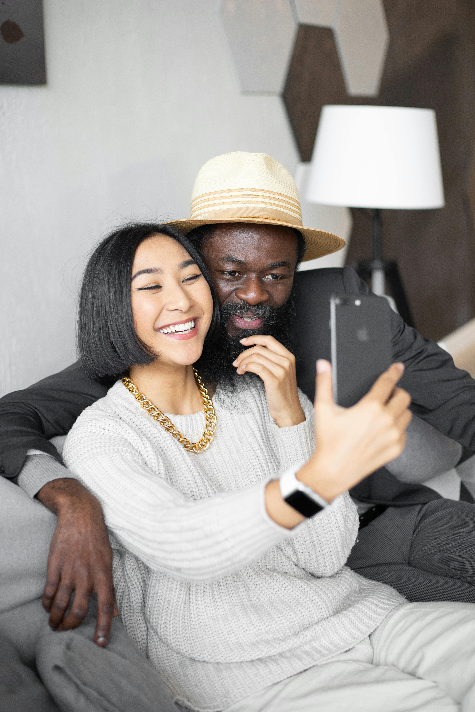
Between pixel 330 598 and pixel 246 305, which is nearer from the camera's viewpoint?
pixel 330 598

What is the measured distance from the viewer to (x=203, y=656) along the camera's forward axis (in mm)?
1078

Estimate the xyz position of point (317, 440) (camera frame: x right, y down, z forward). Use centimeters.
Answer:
(10, 11, 76)

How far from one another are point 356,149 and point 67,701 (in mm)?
2176

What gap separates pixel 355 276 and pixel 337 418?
1.15 meters

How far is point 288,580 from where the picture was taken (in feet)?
3.89

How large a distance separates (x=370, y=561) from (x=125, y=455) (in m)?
0.85

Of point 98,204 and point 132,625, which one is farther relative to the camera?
point 98,204

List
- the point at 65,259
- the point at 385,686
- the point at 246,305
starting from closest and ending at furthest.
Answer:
1. the point at 385,686
2. the point at 246,305
3. the point at 65,259

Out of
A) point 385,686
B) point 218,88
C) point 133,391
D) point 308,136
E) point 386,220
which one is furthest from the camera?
point 386,220

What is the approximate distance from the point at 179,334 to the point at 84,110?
987 mm

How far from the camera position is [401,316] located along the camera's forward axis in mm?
2443

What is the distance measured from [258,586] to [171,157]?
1553 millimetres

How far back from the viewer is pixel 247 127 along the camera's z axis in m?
2.43

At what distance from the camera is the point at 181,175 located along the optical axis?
7.13 feet

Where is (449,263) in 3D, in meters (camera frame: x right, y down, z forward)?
(1.52, -0.66, 4.18)

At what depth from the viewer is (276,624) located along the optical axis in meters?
1.11

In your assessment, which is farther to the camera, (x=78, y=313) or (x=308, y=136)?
(x=308, y=136)

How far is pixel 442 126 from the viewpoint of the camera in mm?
3820

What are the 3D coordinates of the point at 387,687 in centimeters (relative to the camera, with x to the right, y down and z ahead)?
(26, 58, 101)

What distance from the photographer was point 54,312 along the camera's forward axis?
1.85 m

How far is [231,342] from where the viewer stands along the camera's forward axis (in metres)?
1.54

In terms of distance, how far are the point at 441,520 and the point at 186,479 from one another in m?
0.85
